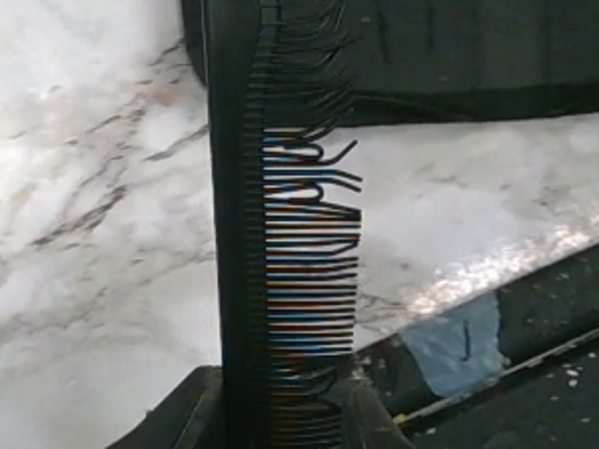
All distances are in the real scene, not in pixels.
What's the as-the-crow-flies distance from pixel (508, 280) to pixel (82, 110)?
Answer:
5.3 in
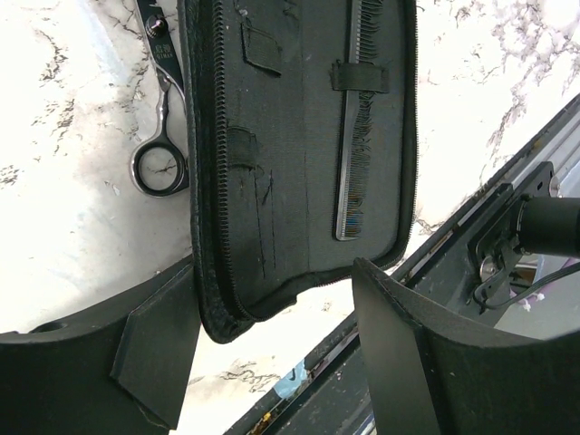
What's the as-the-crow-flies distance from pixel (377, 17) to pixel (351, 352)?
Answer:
9.2 in
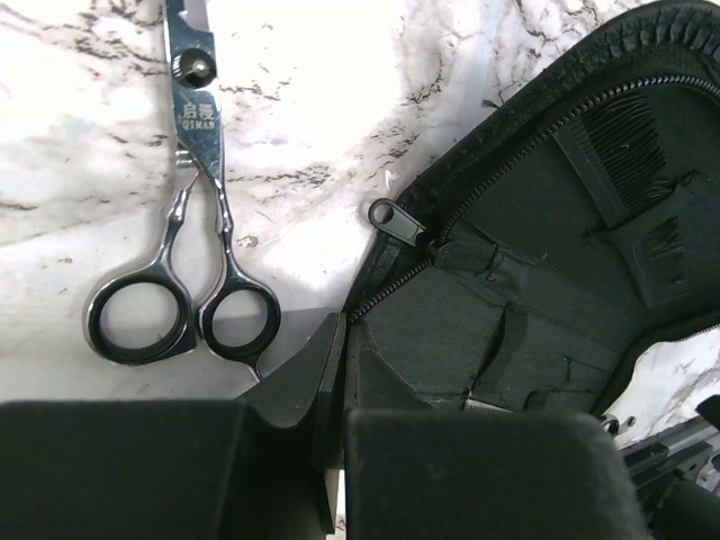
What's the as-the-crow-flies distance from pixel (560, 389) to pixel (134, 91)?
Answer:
9.5 in
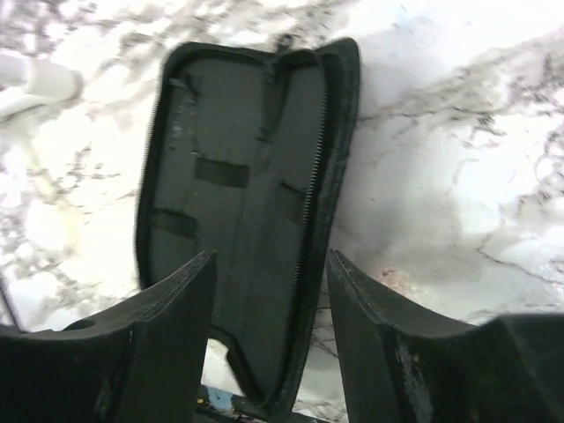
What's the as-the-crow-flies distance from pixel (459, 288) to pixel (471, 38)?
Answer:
5.1 in
